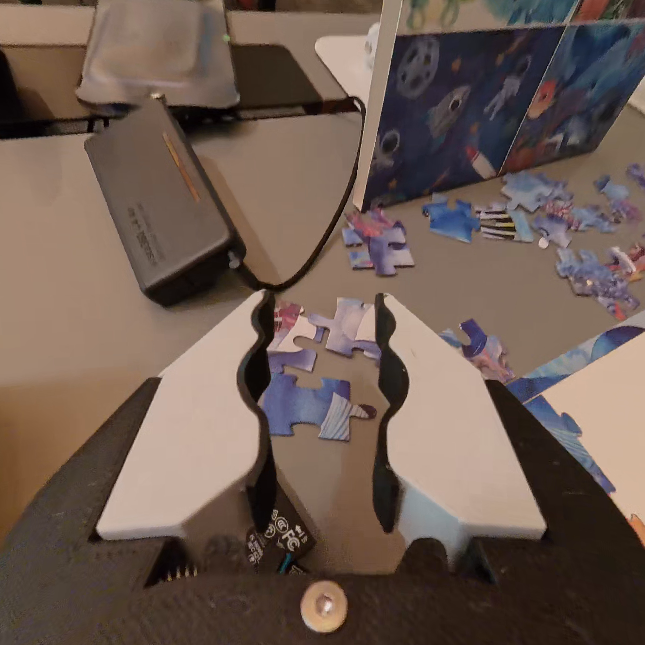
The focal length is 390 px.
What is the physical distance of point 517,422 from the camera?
0.08m

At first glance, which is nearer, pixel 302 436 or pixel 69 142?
pixel 302 436

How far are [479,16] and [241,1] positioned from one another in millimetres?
2226

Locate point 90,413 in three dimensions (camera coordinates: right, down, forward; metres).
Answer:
(-0.111, 0.044, 0.188)

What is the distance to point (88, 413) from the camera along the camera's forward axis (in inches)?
7.41

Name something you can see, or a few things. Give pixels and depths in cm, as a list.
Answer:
- black sticker (279,539): 16.3 cm
- black power brick (163,206): 22.4 cm

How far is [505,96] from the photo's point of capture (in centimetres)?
29.0

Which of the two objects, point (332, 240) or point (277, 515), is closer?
point (277, 515)

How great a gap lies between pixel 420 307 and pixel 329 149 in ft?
0.53

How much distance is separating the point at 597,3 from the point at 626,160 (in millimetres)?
201

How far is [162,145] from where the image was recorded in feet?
0.79

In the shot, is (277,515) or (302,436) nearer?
(277,515)

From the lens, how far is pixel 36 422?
182 millimetres

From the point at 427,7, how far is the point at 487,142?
12.9 cm

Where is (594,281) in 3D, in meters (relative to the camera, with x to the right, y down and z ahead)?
(0.213, -0.031, 0.302)

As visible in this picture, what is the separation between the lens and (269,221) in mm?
276

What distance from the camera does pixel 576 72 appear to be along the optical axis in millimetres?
312

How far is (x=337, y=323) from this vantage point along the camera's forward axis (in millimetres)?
239
